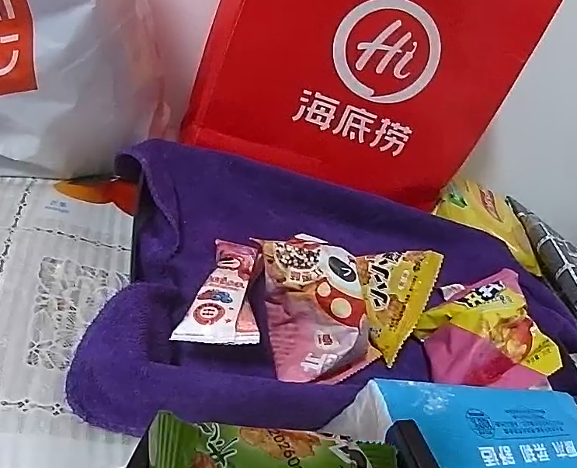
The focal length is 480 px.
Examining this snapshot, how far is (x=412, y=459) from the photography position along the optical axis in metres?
0.092

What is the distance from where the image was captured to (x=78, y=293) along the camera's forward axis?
0.774 ft

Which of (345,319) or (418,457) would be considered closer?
(418,457)

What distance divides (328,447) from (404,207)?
333mm

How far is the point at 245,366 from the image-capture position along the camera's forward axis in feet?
0.752

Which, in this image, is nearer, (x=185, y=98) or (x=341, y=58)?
(x=341, y=58)

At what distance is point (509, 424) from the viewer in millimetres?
191

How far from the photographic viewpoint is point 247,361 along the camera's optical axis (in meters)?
0.233

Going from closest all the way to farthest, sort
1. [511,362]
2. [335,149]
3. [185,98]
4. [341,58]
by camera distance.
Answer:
1. [511,362]
2. [341,58]
3. [335,149]
4. [185,98]

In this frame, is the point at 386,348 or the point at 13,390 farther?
the point at 386,348

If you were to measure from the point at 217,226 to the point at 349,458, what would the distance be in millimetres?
251

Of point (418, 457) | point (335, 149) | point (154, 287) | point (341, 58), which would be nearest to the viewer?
point (418, 457)

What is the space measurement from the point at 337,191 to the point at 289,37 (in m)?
0.128

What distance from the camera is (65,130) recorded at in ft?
0.920

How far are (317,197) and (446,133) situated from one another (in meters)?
0.121

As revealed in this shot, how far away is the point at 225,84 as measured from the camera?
1.071 feet

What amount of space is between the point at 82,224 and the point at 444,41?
0.286m

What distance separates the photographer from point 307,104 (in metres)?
0.347

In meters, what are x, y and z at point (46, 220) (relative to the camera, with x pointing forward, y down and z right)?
(0.269, -0.013, -0.148)

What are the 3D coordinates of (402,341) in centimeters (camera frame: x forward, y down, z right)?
(26.8, 6.1, 6.7)

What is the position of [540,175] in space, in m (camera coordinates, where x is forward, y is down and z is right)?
(0.599, -0.092, 0.350)

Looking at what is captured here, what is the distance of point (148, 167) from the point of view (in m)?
0.296

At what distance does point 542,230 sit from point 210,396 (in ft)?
1.492
